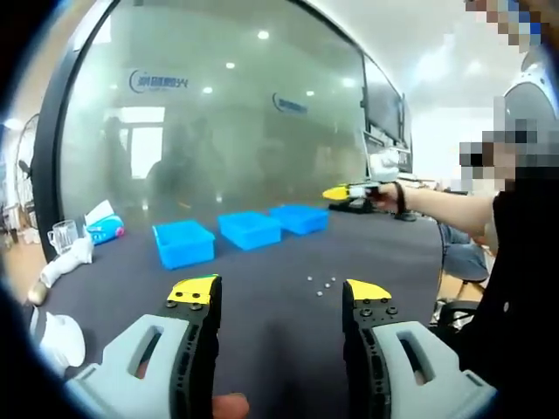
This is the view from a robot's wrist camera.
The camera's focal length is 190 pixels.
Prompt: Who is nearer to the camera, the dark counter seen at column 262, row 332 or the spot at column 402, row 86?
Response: dark counter seen at column 262, row 332

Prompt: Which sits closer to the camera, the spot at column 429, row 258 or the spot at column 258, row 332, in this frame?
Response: spot at column 258, row 332

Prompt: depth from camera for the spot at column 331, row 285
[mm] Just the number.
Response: 271

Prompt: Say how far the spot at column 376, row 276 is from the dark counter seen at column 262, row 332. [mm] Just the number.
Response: 217

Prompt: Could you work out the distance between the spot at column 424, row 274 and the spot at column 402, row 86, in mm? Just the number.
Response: 2824

